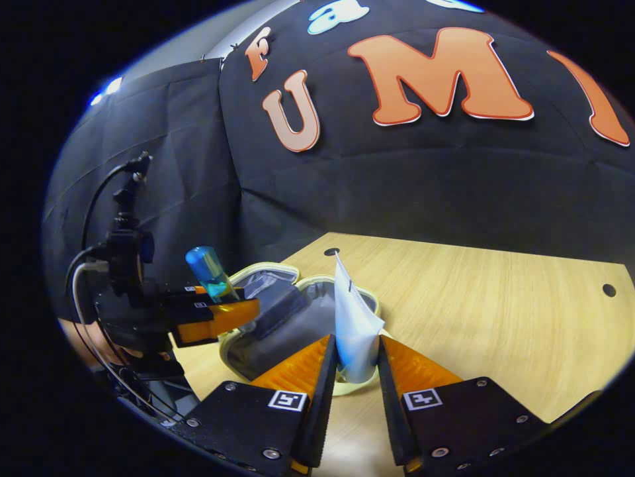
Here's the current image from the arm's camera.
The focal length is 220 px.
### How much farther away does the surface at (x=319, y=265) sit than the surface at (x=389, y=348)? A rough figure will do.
0.54 metres

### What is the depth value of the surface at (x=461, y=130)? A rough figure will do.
0.31 metres

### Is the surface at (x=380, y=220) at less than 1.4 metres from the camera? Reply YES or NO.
YES

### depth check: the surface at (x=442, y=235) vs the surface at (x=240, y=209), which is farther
The surface at (x=240, y=209)

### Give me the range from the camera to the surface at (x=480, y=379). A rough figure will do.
0.05 metres

